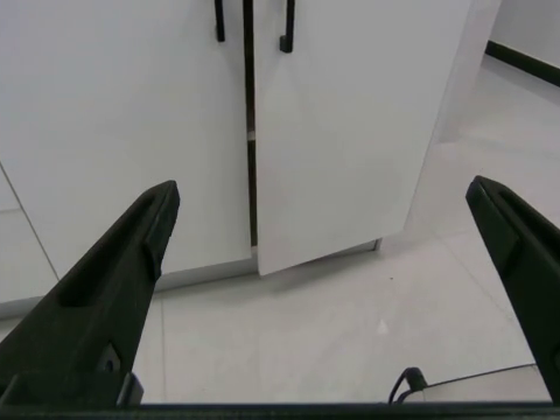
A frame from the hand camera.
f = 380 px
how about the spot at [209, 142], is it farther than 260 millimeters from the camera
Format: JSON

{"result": true}

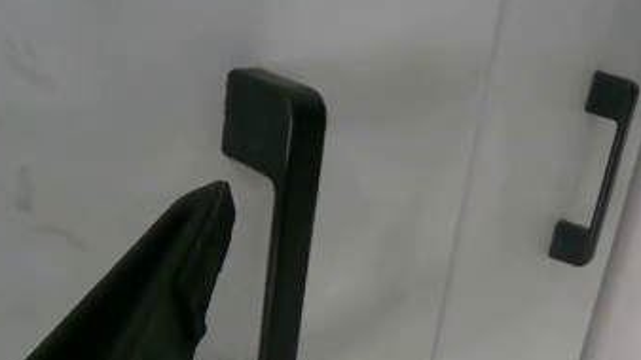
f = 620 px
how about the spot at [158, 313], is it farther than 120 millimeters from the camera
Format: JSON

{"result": false}

